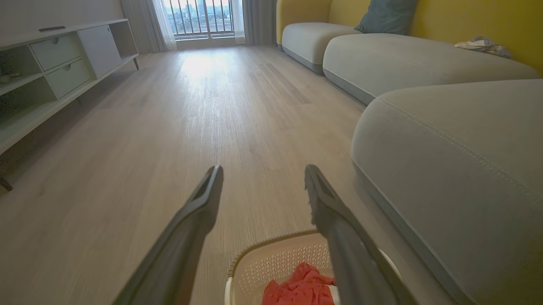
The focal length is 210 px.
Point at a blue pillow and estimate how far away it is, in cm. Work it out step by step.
Location: (387, 18)
Edge pixels: (362, 17), (412, 17)
Span in pixels = 412 - 362 = 50 px
Actual span ≈ 38.6 cm
Distance = focal length · actual span / span in pixels = 210 · 38.6 / 50 = 162.1 cm
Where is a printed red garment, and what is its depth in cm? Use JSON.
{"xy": [304, 290], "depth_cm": 41.4}
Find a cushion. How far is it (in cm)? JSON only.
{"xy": [308, 36], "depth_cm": 192.1}
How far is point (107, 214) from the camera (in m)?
0.697
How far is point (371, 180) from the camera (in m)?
0.616
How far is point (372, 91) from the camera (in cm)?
118.7
